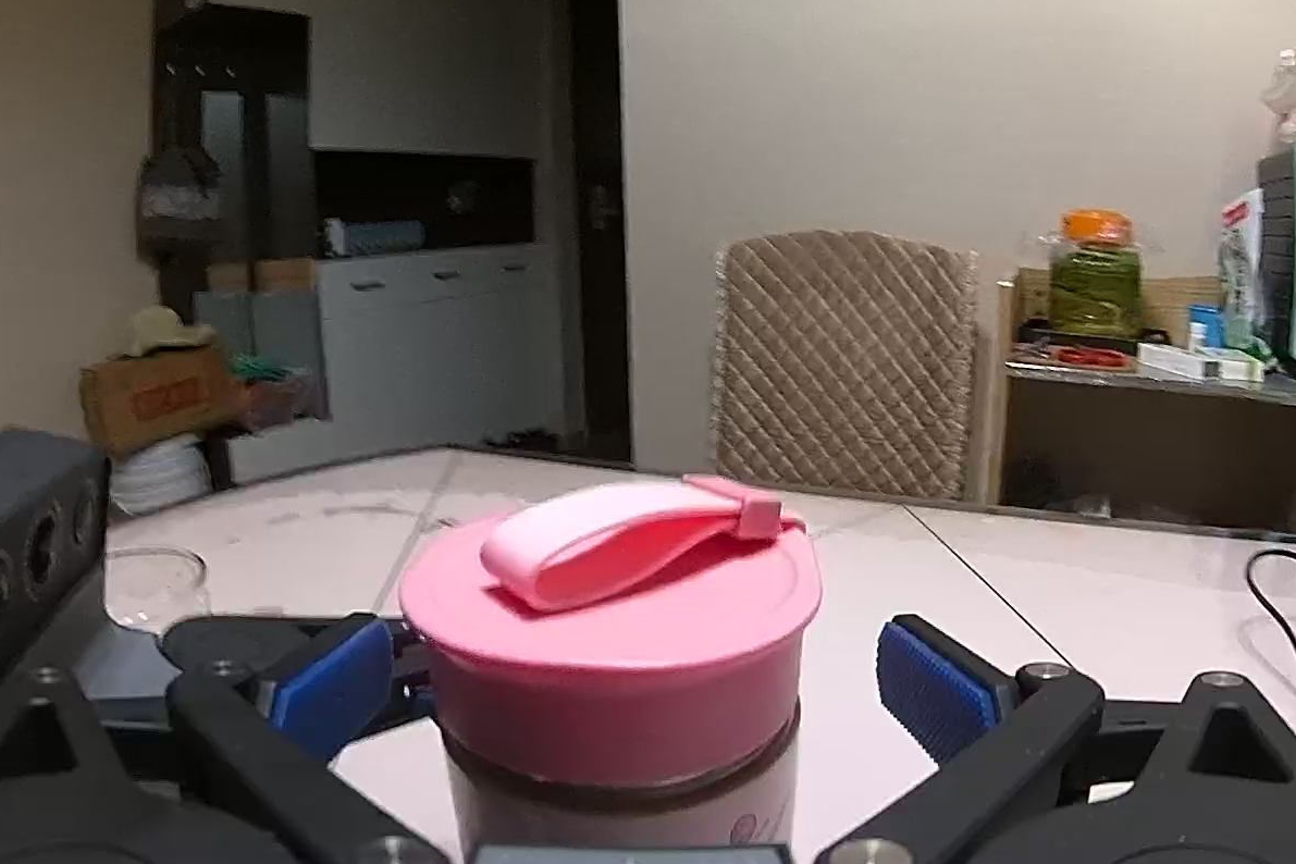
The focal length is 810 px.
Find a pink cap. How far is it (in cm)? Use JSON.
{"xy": [614, 634], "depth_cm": 14.5}
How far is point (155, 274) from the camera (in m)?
2.180
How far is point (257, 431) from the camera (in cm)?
222.9
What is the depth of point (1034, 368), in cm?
88.8
